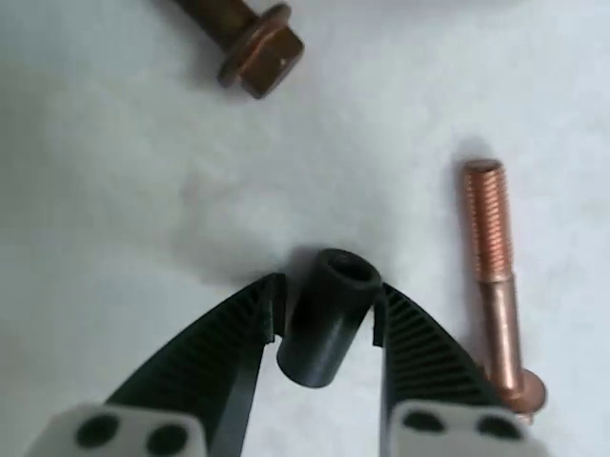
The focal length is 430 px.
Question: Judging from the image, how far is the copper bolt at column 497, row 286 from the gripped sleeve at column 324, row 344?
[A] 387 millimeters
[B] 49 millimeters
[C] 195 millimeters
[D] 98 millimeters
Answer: B

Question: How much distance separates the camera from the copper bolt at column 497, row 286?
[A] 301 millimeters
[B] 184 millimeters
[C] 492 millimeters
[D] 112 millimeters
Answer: D

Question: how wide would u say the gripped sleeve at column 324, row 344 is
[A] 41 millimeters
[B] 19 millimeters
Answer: B

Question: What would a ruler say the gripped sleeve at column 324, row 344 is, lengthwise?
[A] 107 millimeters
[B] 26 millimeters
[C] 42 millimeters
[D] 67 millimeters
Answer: C

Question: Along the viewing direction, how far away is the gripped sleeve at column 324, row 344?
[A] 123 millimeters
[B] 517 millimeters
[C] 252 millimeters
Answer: A

